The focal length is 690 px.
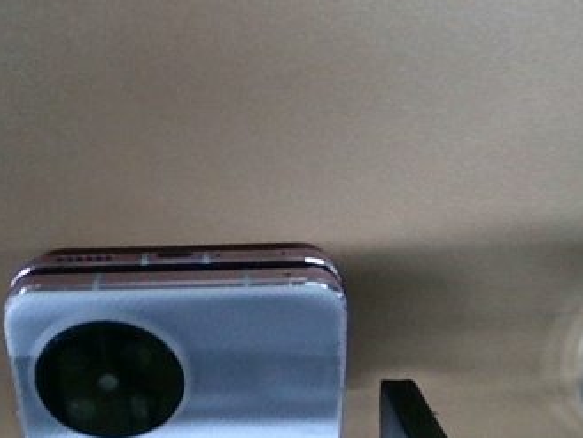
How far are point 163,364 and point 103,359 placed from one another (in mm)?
13

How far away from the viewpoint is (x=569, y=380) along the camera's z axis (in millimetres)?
180

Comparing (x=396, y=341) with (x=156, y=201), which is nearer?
(x=156, y=201)

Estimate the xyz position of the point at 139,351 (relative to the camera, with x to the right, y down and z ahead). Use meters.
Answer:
(-0.033, 0.029, 0.149)

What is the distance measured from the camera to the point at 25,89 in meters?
0.133

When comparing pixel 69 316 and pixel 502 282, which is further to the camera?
pixel 502 282

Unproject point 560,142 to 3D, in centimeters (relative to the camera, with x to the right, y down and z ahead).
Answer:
(5.7, -1.6, 15.0)

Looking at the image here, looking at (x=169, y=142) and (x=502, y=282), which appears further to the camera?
(x=502, y=282)

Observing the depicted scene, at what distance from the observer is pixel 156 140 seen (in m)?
0.141

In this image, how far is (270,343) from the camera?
152 millimetres

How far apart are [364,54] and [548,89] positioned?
0.129ft

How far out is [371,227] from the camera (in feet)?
0.508

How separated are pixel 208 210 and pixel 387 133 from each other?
41mm

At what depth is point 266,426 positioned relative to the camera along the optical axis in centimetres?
16.2

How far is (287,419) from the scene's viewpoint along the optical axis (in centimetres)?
16.2

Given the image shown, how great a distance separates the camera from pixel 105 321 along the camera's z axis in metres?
0.146

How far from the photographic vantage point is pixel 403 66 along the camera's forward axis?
5.45 inches

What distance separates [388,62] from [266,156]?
32mm

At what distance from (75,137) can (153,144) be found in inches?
0.64

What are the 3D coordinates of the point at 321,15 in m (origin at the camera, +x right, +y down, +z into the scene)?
(0.006, -0.040, 0.132)
